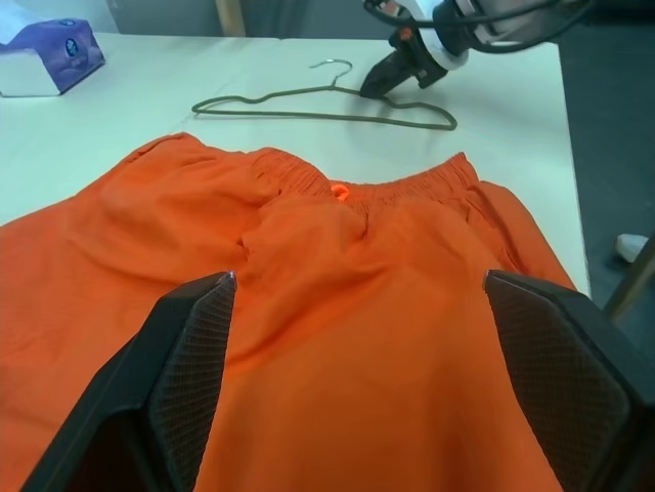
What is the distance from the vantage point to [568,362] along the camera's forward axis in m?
0.069

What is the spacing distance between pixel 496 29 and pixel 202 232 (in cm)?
27.6

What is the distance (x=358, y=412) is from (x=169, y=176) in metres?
0.205

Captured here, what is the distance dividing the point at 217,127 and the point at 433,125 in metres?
0.226

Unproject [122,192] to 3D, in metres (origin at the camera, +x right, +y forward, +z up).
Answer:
(-0.149, 0.291, 0.040)

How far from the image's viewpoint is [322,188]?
287mm

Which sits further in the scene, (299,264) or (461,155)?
(461,155)

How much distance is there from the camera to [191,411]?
7.1 cm

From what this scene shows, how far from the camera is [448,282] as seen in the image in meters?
0.207

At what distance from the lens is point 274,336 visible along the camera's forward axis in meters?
0.203

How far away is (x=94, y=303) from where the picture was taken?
9.68 inches

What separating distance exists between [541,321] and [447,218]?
163 millimetres

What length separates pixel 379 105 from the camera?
440mm

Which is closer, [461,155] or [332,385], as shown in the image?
[332,385]

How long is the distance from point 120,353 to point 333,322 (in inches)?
5.62

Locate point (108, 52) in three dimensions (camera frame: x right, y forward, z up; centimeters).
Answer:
(-36.6, 66.4, 32.3)

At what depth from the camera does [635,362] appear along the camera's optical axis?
6.0 centimetres

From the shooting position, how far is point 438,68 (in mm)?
372

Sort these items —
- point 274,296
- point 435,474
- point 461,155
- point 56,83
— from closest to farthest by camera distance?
point 435,474, point 274,296, point 461,155, point 56,83

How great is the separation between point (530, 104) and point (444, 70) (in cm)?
10.7

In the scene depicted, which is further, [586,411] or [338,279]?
[338,279]

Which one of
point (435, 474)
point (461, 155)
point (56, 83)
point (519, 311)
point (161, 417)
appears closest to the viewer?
point (161, 417)

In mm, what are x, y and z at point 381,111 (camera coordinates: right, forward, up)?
(54, 431, 145)
